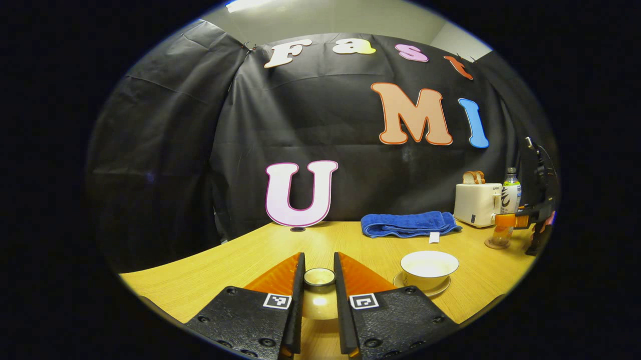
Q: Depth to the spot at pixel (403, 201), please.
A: approximately 69.3cm
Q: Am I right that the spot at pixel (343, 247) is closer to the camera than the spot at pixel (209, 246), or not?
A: yes
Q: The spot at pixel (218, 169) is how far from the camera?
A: approximately 72.5cm
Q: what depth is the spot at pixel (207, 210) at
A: approximately 66.9cm
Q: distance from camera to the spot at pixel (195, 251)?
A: approximately 52.8cm
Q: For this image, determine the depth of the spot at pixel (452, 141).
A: approximately 60.2cm
